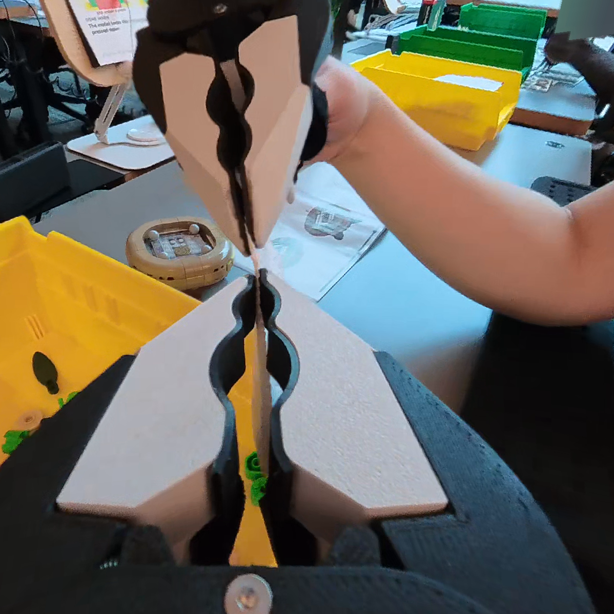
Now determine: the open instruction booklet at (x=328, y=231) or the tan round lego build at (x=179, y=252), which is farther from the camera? The open instruction booklet is further away.
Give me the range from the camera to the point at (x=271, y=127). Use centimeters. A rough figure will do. About 15 centimeters.
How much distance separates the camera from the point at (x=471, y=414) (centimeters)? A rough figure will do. Its depth is about 32 centimeters.
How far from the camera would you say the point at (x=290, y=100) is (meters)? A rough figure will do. Its depth is about 0.15 meters.
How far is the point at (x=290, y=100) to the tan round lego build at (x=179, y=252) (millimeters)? Just about 251 millimeters.
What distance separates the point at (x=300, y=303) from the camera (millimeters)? It's about 115 millimeters away.
